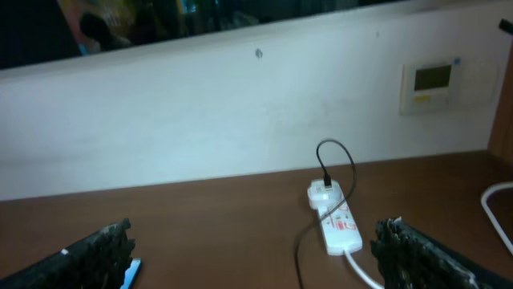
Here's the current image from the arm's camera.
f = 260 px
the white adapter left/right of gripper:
right
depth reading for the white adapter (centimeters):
47.1
